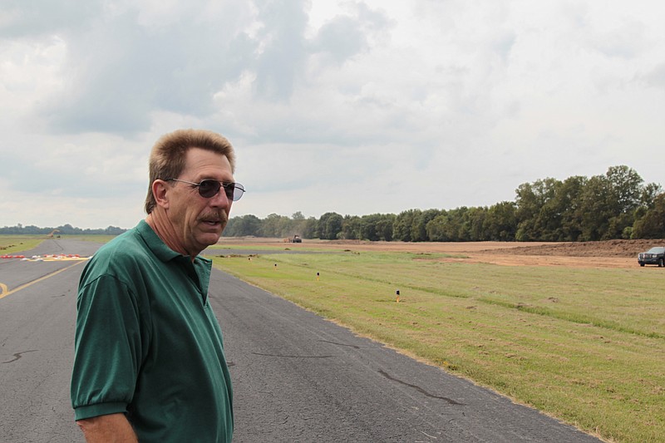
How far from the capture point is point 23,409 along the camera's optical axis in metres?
6.15

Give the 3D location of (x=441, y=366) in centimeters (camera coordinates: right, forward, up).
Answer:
(181, 899, -239)

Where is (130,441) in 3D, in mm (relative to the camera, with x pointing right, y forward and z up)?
(-700, 1890, -765)

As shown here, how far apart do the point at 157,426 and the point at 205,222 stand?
85cm

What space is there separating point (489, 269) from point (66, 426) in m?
34.9

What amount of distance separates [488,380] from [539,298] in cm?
1389

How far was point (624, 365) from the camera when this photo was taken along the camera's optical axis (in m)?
9.88

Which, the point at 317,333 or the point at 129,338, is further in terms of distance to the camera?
the point at 317,333

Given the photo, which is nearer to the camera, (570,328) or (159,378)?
(159,378)

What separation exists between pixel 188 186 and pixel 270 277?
26974mm

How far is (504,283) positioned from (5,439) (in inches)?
981

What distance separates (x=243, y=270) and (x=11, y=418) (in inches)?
1119

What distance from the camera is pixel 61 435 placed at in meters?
5.35

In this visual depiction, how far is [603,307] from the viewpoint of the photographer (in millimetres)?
18453

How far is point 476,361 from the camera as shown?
9.41 meters

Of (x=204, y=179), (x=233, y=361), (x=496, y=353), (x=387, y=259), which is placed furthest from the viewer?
(x=387, y=259)

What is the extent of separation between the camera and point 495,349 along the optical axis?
10703 mm

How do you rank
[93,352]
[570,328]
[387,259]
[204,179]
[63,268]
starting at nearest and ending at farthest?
[93,352], [204,179], [570,328], [63,268], [387,259]

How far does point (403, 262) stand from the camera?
160ft

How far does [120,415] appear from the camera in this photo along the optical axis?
1.87m

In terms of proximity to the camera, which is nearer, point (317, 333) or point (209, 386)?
point (209, 386)

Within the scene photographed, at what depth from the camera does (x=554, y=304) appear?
19078mm

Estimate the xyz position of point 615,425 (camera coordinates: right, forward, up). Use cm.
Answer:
(326, 627, -236)
